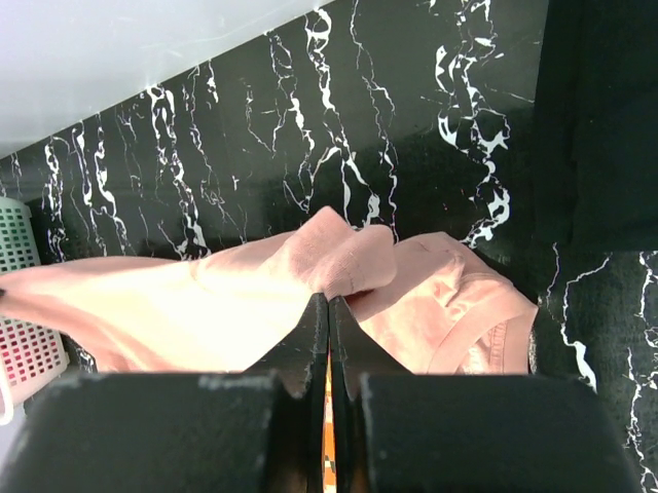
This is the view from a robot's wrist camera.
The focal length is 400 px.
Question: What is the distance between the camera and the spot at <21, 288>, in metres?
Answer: approximately 0.468 m

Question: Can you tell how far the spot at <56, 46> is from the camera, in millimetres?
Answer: approximately 334 mm

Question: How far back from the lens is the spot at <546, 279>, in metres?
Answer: approximately 0.312 m

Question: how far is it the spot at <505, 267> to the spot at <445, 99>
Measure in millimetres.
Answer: approximately 144 mm

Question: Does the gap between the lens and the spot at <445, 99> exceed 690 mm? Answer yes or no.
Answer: no

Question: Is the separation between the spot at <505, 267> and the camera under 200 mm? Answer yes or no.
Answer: no

